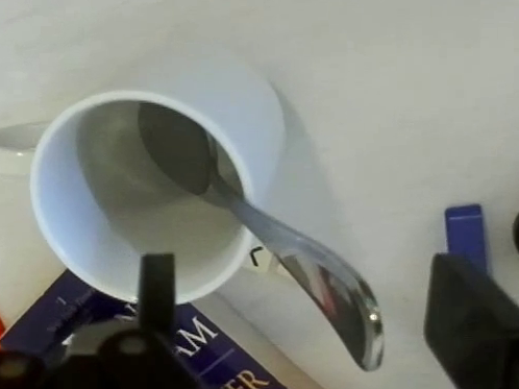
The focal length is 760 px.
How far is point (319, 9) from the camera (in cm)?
31.8
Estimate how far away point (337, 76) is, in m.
0.33
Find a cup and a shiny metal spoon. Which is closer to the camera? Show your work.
Cup: pixel (115, 215), depth ≈ 30.8 cm
Shiny metal spoon: pixel (179, 144), depth ≈ 34.1 cm
Depths: 30.8 < 34.1
Answer: cup
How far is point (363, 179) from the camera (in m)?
0.34
